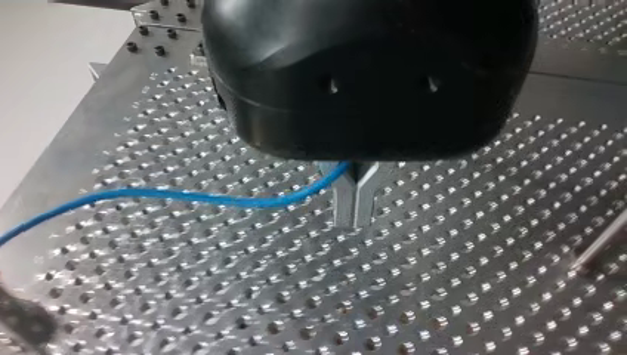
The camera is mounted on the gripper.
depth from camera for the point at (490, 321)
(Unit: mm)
285

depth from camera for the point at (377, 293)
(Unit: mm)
294

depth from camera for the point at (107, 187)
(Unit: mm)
338

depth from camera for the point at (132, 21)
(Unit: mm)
540

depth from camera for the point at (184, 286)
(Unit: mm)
291

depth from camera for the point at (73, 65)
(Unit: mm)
464

